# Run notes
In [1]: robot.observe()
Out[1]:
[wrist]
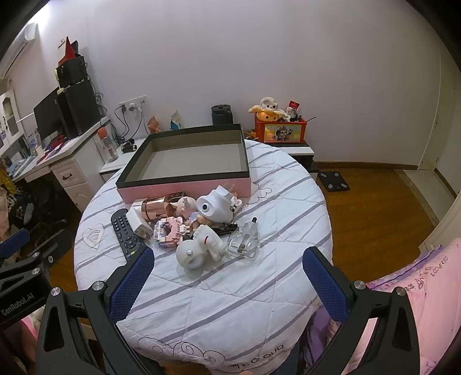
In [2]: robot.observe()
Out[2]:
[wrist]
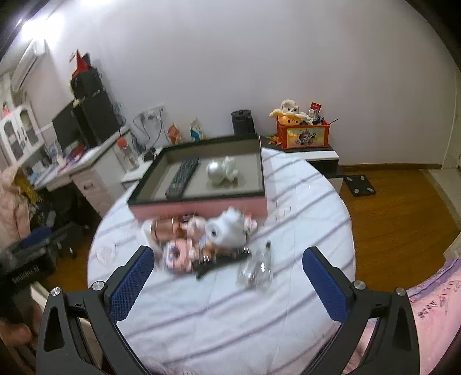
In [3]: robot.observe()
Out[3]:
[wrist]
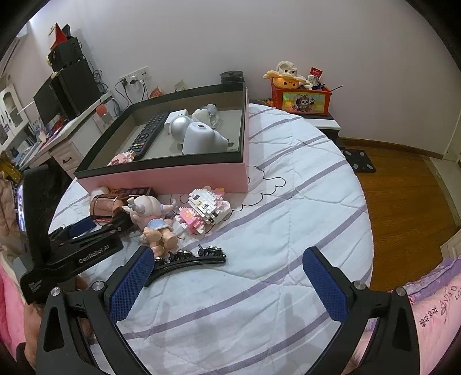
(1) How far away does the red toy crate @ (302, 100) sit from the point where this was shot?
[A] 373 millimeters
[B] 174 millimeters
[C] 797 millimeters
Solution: [C]
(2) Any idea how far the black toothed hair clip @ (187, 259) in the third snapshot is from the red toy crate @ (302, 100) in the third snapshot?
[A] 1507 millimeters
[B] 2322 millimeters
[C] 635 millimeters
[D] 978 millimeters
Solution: [D]
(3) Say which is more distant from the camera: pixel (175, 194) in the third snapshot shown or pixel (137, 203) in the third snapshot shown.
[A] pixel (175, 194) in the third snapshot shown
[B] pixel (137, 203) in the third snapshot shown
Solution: [A]
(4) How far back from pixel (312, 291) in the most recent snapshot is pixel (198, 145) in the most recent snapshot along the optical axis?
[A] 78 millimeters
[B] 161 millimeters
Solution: [A]
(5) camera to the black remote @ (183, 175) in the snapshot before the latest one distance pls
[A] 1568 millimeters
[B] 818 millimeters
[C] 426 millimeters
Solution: [C]
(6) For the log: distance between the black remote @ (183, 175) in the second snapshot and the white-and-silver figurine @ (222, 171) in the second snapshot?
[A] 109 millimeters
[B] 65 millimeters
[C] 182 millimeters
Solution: [A]
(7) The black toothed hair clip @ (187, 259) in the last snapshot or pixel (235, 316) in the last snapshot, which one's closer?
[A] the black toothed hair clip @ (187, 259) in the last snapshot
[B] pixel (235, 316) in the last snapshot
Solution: [B]
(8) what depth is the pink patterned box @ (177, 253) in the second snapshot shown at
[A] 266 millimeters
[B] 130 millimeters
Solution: [A]
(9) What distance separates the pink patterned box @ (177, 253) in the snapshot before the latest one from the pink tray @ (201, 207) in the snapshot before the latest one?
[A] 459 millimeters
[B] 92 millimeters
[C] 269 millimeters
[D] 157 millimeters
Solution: [B]
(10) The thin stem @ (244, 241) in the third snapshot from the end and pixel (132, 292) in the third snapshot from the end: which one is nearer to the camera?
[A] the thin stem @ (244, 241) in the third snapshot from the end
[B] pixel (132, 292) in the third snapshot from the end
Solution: [B]
